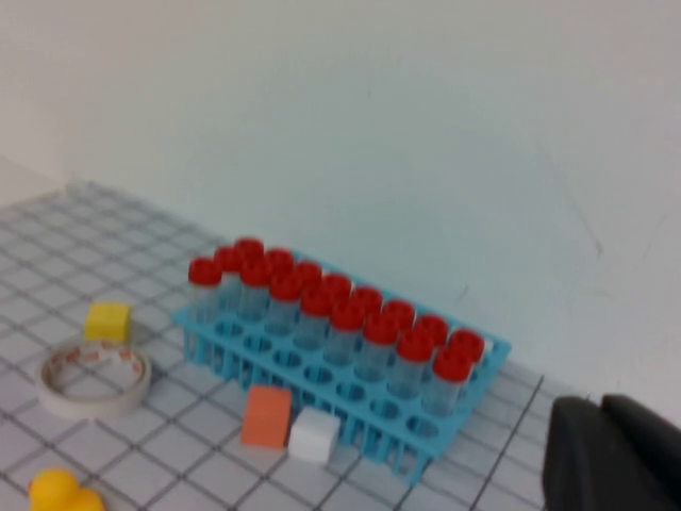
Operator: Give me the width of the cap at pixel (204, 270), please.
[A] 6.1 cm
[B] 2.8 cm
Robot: [B] 2.8 cm
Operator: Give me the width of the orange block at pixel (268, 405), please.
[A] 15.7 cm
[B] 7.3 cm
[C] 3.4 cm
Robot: [C] 3.4 cm
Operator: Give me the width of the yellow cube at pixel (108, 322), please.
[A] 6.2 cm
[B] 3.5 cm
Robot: [B] 3.5 cm
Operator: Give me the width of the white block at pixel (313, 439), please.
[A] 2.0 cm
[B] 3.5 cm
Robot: [B] 3.5 cm
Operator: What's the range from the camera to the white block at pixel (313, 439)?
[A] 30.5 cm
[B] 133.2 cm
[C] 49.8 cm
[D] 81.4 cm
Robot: [C] 49.8 cm
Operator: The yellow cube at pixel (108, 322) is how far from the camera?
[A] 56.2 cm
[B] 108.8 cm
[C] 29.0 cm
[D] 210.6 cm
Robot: [A] 56.2 cm
